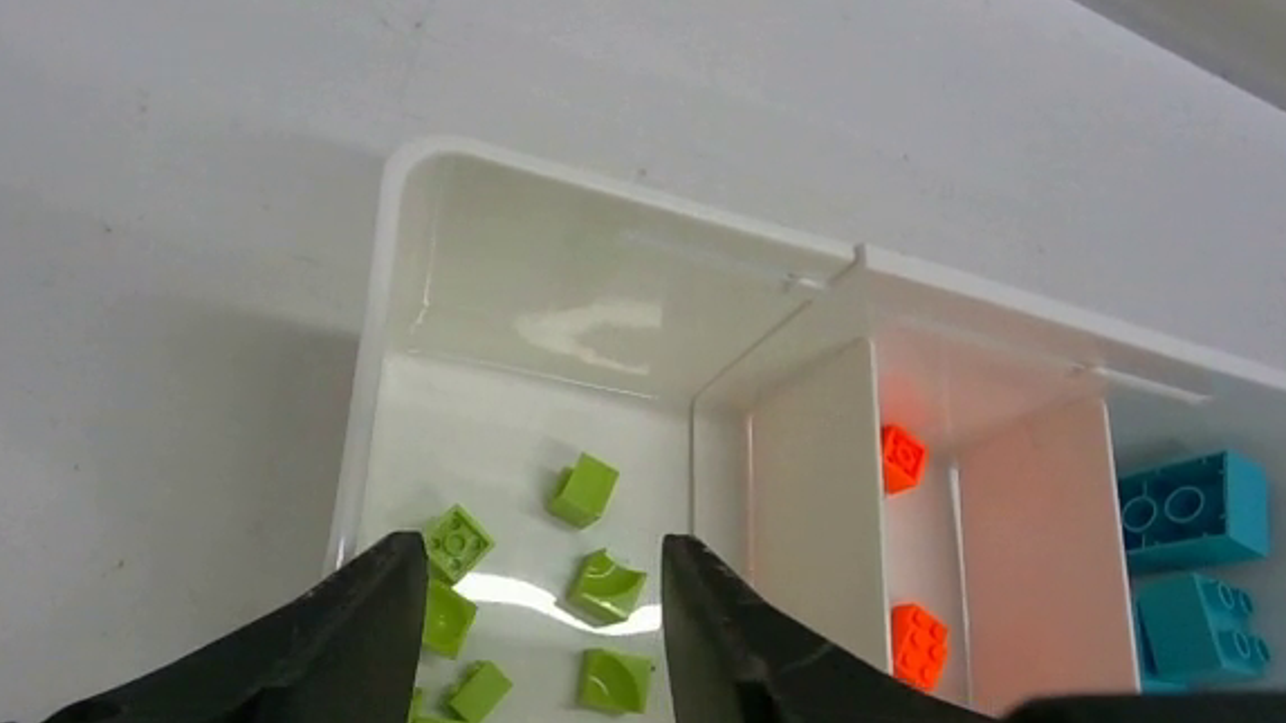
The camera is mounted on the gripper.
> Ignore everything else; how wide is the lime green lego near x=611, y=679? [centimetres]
2.0
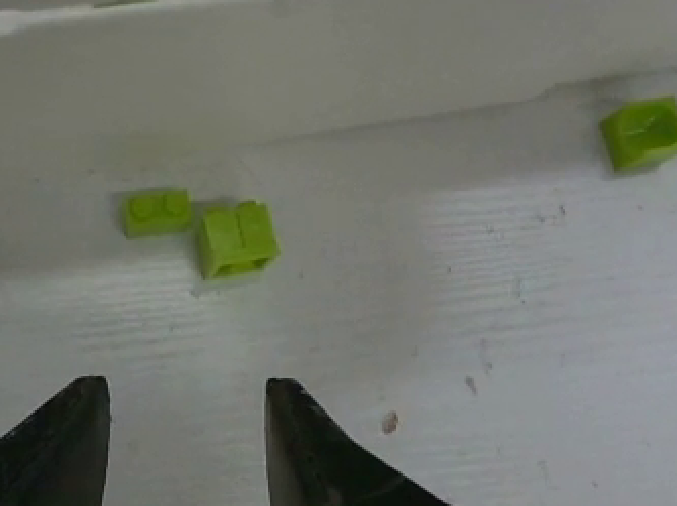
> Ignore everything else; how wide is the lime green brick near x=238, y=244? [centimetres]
1.7
